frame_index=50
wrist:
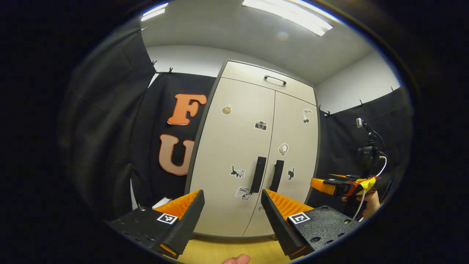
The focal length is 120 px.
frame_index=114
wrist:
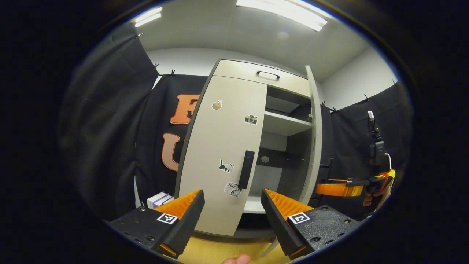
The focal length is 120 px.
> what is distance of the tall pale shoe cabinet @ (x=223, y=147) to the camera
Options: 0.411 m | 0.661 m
0.411 m
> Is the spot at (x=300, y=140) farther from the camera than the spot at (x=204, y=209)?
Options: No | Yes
Yes
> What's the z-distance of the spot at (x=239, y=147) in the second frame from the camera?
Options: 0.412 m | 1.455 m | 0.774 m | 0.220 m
0.412 m
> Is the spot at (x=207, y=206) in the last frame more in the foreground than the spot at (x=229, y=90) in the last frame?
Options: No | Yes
Yes
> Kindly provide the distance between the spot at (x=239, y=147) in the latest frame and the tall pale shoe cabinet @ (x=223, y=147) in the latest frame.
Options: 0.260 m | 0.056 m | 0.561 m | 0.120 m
0.056 m
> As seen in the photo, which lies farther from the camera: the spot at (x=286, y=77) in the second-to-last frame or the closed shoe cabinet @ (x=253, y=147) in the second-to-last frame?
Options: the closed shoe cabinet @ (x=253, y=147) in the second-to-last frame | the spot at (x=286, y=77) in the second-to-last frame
the spot at (x=286, y=77) in the second-to-last frame
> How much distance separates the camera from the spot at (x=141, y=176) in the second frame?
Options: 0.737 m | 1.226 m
0.737 m
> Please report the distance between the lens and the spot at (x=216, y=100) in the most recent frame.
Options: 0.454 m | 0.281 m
0.454 m
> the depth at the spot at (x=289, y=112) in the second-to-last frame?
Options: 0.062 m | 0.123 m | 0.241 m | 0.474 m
0.474 m
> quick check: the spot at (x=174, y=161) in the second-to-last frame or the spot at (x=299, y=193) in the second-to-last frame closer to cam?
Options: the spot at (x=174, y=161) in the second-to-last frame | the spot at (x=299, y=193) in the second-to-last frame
the spot at (x=299, y=193) in the second-to-last frame
